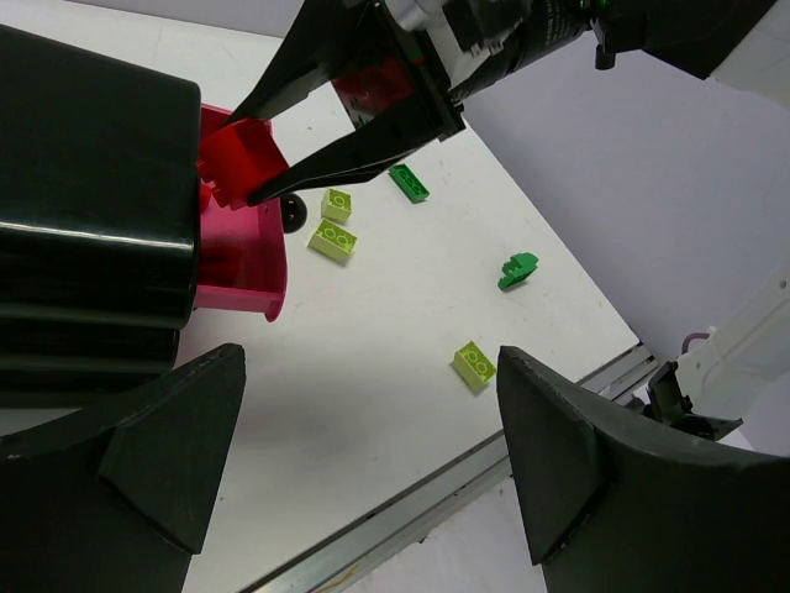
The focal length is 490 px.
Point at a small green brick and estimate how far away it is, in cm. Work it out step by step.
Pixel: (475, 370)
Edge pixels: (459, 351), (487, 382)
Apparent size = sqrt((487 - 459)**2 + (382 - 351)**2) = 42 px
True size ~ 4.7 cm
Distance = focal length * true size / apparent size = 490 * 4.7 / 42 = 54.8 cm
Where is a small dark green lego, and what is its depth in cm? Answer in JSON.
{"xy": [522, 264], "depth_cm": 69.4}
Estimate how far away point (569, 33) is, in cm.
25.3
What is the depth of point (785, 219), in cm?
67.1
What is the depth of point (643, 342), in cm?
83.7
